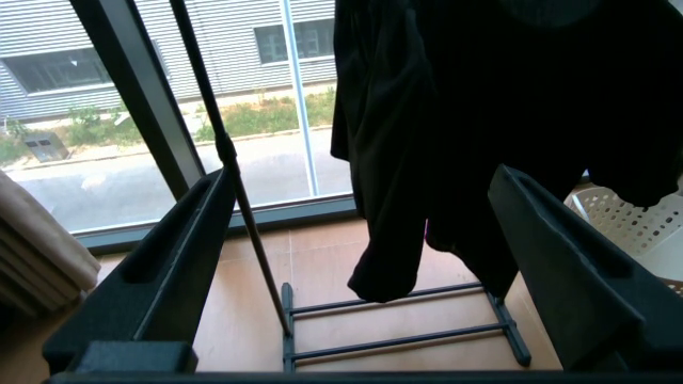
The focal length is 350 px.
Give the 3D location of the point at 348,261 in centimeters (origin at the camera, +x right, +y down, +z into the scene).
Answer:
(4.4, 30.4, 153.4)

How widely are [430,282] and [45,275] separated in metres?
1.326

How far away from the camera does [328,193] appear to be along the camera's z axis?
1820mm

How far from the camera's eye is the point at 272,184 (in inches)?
67.34

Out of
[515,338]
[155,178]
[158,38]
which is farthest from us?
[155,178]

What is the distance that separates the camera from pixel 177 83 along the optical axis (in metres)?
0.907

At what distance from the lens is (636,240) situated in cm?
103.0

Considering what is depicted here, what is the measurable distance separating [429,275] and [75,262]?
124.9 centimetres

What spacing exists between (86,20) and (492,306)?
1.424m

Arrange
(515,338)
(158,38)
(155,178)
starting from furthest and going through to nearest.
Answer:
(155,178) → (515,338) → (158,38)

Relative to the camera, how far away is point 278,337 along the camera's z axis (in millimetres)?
1340

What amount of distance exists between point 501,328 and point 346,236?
0.744m

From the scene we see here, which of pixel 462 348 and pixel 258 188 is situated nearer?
pixel 462 348

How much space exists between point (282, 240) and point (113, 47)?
1.140m

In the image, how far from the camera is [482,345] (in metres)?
1.211

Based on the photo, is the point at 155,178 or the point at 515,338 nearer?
the point at 515,338

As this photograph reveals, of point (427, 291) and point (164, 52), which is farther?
point (427, 291)

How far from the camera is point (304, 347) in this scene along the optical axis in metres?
1.243

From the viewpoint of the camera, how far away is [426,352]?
3.961ft

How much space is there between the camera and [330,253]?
1585mm

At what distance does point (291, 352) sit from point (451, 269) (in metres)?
0.697

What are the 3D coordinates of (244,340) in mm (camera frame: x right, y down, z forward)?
(-366, 580, 1355)

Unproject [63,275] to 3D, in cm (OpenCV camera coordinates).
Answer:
(-91.0, 27.5, 113.9)
